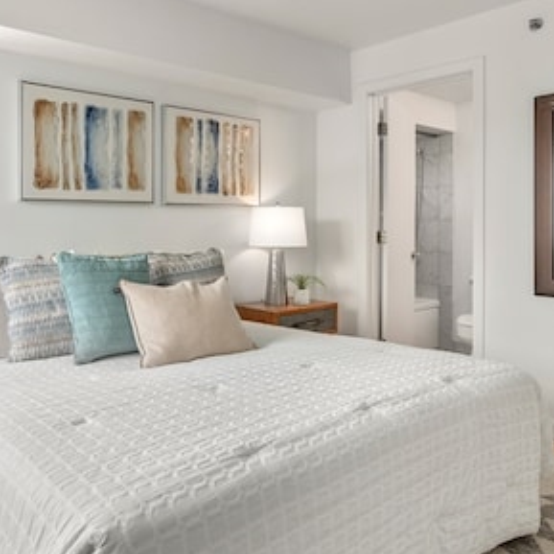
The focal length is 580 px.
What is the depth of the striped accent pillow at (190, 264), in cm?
278.7
